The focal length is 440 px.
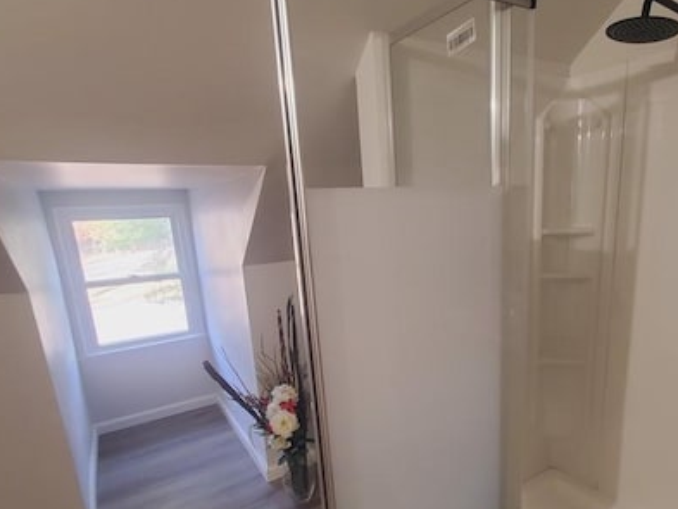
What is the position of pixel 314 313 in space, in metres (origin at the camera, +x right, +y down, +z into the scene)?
(-0.04, 0.12, 0.90)

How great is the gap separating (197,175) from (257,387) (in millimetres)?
1153

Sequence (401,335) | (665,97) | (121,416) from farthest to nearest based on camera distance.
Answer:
(121,416)
(665,97)
(401,335)

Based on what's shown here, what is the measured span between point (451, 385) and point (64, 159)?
1.52 meters

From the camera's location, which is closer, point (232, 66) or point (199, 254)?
point (232, 66)

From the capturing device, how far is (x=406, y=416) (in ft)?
3.48

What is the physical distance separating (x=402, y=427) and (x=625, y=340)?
1.25 metres

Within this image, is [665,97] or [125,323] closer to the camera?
[665,97]

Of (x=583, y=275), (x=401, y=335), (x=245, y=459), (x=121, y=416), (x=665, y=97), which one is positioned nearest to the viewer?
(x=401, y=335)

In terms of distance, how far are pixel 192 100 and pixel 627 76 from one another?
160 centimetres

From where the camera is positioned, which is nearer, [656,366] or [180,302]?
[656,366]

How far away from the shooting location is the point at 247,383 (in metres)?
2.71

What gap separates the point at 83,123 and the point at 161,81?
285 mm

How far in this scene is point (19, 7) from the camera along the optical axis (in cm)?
129

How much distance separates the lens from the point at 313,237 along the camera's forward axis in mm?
914

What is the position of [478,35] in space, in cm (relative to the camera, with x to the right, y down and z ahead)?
(39, -58, 121)

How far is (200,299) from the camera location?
3.63 metres

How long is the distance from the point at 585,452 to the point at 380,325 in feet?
5.33

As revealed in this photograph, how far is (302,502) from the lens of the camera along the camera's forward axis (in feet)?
7.29

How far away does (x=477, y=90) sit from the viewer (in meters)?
1.25

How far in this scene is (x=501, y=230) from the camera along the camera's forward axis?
1.12 m

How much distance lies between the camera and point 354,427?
3.28 feet

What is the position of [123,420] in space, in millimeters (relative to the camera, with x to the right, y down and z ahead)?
(-1483, 1212, 3359)
